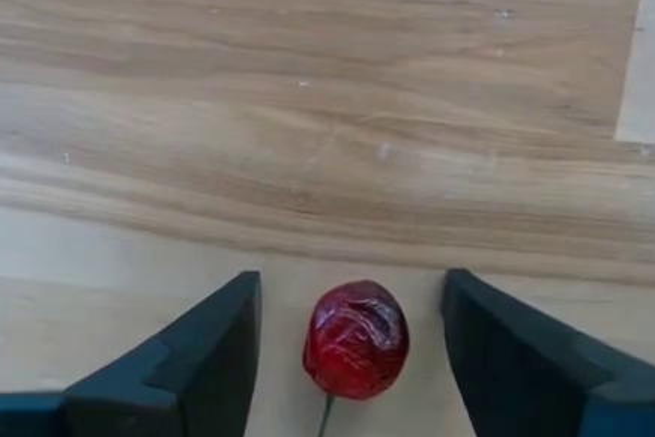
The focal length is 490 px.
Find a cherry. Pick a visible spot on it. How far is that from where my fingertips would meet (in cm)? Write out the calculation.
Where the fingertips would meet: at (354, 294), depth ≈ 10.9 cm
Cherry: at (356, 340), depth ≈ 9.6 cm
Forward = object depth - fingertip depth = 9.6 - 10.9 = -1.3 cm
Right of the fingertips ≈ -0.1 cm
Down from the fingertips ≈ 0.7 cm
Total distance = sqrt(forward^2 + right^2 + down^2) = sqrt((-1.3)^2 + (-0.1)^2 + 0.7^2) = 1.5 cm
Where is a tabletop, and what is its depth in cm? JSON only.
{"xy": [271, 117], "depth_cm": 10.2}
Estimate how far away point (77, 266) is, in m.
0.11
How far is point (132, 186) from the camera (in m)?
0.11
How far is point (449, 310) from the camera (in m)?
0.10
